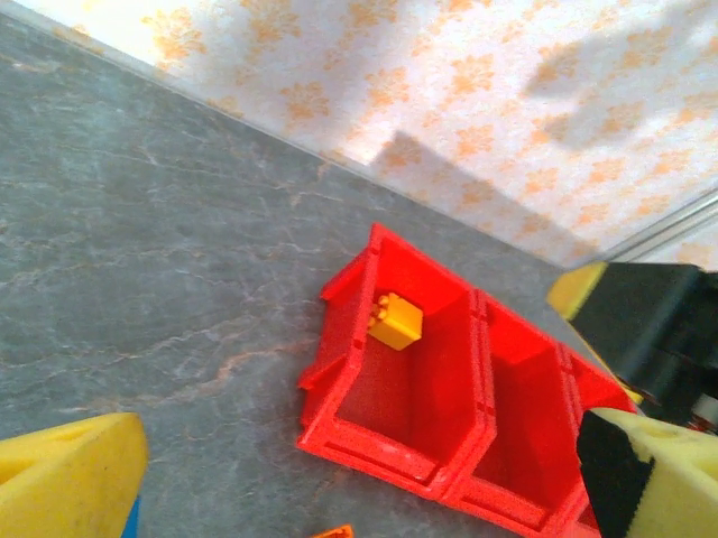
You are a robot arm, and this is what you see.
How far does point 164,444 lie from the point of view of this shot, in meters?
0.263 m
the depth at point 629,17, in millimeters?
452 mm
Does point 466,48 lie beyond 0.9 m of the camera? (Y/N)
N
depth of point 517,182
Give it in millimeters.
632 mm
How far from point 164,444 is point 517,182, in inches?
22.0 in
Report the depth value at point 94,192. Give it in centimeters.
32.3 cm
